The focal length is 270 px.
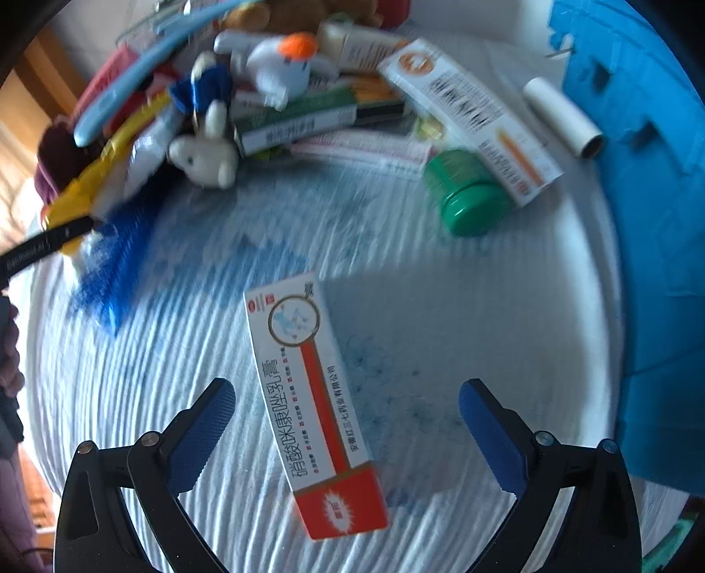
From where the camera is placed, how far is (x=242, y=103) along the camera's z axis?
161mm

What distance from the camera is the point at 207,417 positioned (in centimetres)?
8.3

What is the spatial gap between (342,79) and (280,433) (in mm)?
259

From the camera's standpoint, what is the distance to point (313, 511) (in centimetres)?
9.4

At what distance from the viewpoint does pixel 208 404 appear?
8.5 cm

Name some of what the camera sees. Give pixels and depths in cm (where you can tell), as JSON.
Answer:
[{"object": "blue brush", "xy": [119, 260], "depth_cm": 14.6}, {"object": "green jar", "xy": [467, 199], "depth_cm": 14.0}, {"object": "blue crate", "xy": [652, 176]}]

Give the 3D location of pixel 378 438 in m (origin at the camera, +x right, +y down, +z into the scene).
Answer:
(0.014, 0.069, 0.124)

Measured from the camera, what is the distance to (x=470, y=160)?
0.146m

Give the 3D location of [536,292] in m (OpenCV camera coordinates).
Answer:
(0.117, -0.005, 0.143)

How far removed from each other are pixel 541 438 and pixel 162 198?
0.915 ft

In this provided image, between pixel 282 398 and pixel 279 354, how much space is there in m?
0.020

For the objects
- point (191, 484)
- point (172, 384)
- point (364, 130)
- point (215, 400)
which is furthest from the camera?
point (364, 130)

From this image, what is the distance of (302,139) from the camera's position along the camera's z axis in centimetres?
18.2

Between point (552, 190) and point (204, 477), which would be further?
point (552, 190)

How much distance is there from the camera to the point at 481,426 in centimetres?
8.5

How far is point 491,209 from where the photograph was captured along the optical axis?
0.144 metres

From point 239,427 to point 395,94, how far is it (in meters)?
0.261

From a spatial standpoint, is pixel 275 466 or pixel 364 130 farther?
pixel 364 130
